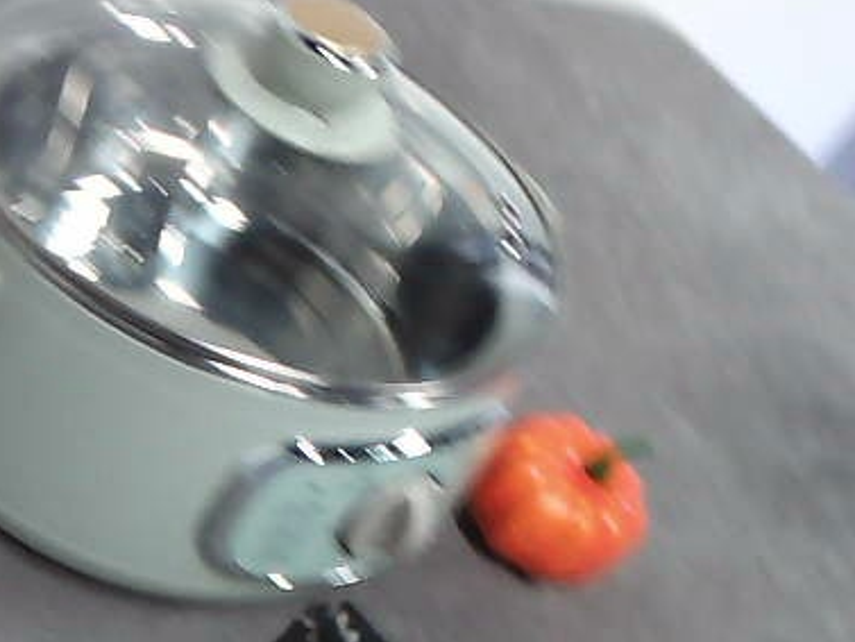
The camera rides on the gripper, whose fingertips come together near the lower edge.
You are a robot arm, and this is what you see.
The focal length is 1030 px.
Query: For this image, determine the depth of the pot at pixel [134, 418].
Result: The depth is 31.3 cm.
Query: By how much, and which way, is the pot at pixel [134, 418] off to the side of the gripper?
Result: I'd say 5.9 cm left.
